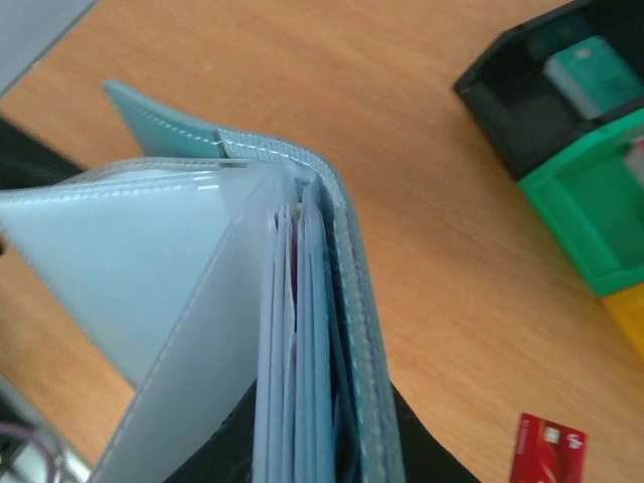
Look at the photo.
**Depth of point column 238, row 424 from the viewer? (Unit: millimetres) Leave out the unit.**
63

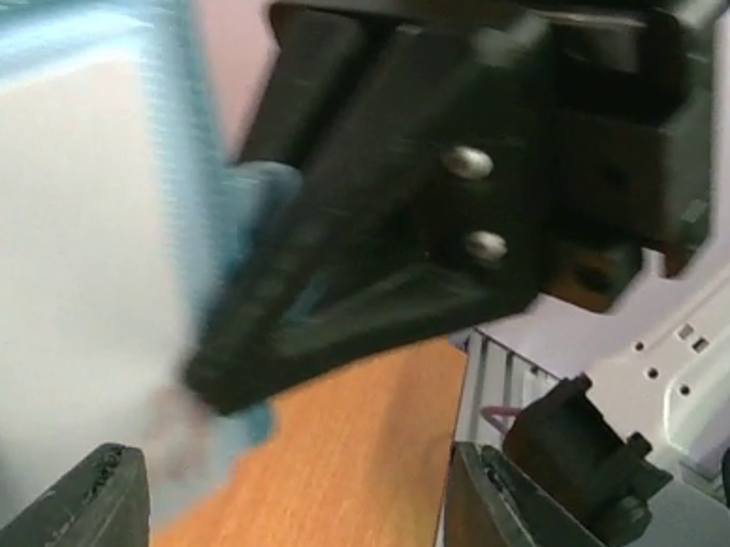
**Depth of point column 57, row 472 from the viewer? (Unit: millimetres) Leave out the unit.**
111

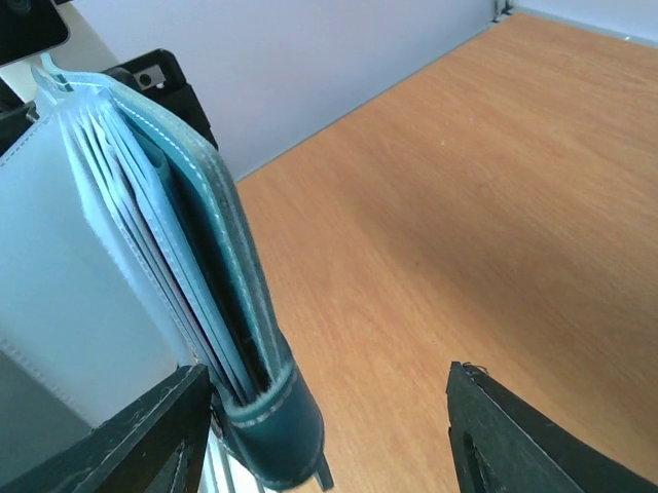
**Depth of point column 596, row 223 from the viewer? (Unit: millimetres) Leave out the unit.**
431

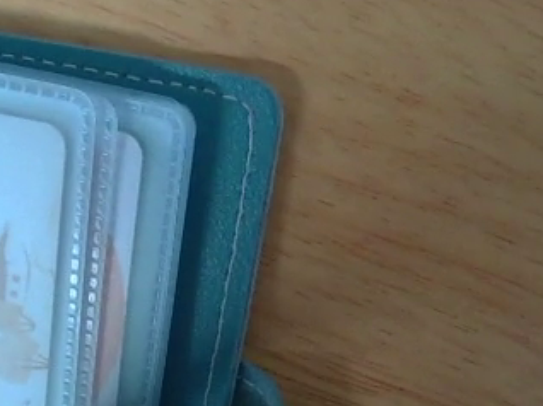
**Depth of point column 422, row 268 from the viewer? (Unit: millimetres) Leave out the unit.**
96

